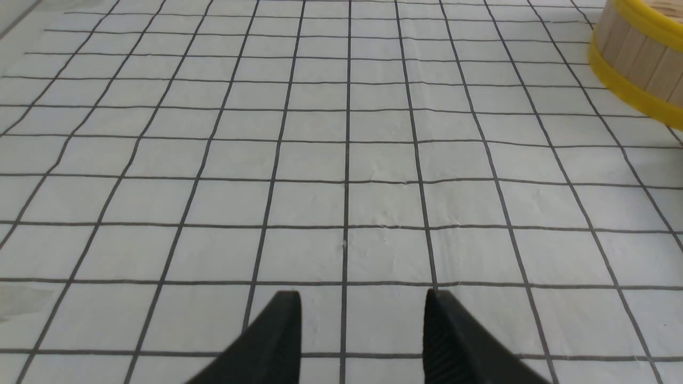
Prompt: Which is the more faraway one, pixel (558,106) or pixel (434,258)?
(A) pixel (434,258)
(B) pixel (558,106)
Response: B

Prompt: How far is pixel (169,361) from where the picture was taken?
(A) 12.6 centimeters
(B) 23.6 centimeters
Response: B

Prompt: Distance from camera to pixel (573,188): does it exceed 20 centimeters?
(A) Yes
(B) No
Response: A

